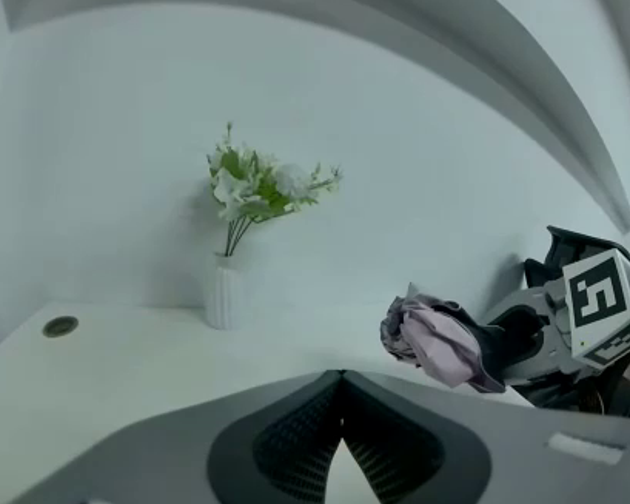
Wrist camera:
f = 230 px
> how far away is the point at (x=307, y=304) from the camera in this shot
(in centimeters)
Somewhere near 48.6 cm.
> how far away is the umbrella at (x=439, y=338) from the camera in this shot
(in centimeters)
Somewhere near 18.6 cm.
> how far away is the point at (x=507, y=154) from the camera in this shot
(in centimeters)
Somewhere near 52.8 cm.
